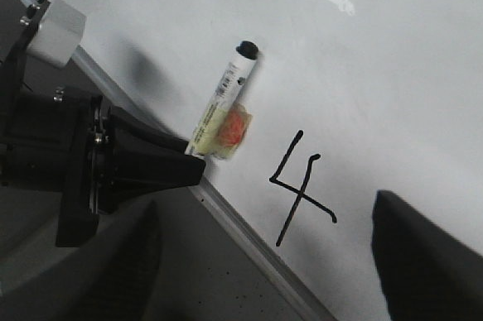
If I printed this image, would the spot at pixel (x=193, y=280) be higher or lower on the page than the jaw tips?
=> Lower.
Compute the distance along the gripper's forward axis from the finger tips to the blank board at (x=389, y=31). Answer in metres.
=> 0.128
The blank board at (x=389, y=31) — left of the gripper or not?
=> No.
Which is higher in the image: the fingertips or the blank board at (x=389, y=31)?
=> The blank board at (x=389, y=31).
